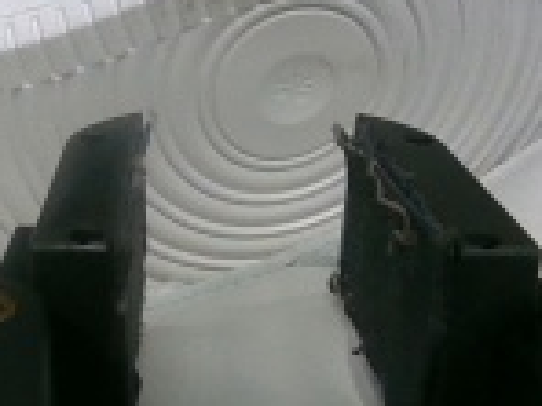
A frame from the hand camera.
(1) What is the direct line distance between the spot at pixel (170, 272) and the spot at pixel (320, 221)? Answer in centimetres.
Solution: 3.6
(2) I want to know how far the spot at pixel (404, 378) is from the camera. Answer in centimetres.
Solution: 8.7
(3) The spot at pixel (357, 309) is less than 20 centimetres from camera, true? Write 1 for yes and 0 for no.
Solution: 1
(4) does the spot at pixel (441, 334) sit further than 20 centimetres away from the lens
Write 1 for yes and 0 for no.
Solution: 0
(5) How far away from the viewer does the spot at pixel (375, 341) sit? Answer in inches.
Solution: 3.8
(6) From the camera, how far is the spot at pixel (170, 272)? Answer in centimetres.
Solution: 17.7
